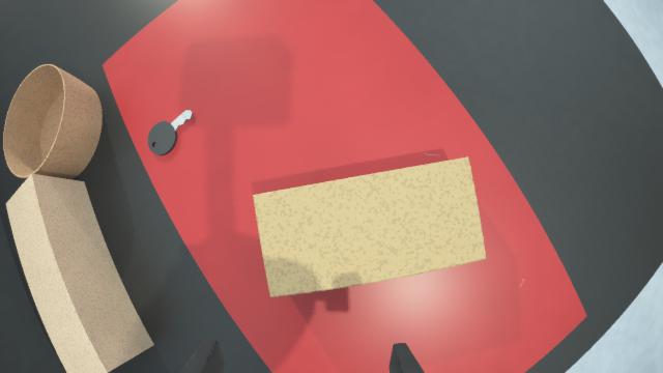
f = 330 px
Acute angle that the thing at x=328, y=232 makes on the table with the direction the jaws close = 10°
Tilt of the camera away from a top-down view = 6°
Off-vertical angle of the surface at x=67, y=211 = 0°
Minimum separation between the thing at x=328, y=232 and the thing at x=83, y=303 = 12.7 cm
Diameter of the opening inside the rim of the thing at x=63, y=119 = 9.8 cm
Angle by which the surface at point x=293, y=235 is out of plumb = 90°
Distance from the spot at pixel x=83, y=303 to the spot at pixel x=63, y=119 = 13.8 cm
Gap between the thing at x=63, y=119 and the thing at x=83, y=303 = 0.8 cm
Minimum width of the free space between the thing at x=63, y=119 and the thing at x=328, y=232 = 16.9 cm
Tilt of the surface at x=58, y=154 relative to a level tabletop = 89°
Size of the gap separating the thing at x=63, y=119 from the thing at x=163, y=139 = 6.0 cm
